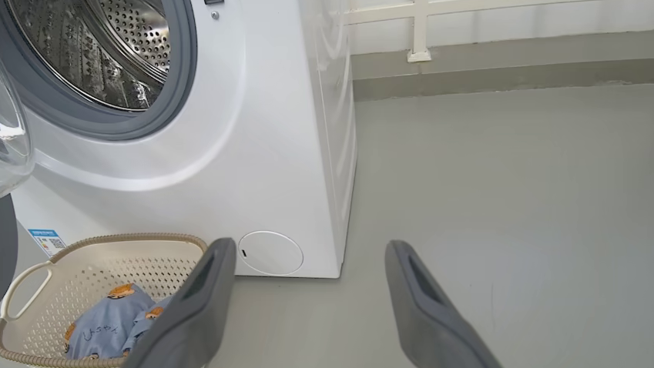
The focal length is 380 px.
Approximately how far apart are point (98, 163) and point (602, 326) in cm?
75.3

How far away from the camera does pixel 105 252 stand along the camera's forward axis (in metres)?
0.614

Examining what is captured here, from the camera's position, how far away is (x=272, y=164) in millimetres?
498

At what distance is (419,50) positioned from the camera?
1194 millimetres

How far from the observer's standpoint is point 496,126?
0.988 m

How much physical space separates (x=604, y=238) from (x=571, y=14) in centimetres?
83.7

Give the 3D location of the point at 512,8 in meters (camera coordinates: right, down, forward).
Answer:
(0.560, -0.532, 1.195)

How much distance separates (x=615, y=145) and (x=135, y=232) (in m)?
0.988

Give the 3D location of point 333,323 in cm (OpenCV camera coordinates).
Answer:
(0.8, 21.3, 58.3)

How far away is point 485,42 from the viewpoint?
1.263m

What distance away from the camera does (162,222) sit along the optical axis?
0.594m

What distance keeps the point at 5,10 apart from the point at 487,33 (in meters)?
1.237

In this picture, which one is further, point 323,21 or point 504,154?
point 504,154

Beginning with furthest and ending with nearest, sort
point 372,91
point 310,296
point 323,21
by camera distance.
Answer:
point 372,91
point 310,296
point 323,21

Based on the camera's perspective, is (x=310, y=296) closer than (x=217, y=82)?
No

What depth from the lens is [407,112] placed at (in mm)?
1114

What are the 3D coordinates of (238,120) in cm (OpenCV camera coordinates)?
(-11.0, -7.8, 46.4)

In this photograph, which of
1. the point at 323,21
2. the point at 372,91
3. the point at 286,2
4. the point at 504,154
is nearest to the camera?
the point at 286,2

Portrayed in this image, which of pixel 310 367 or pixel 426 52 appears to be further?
pixel 426 52

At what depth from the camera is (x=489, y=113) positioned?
41.22 inches

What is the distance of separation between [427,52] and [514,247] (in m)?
0.739

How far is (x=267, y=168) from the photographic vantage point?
1.653ft

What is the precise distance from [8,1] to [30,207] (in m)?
0.335
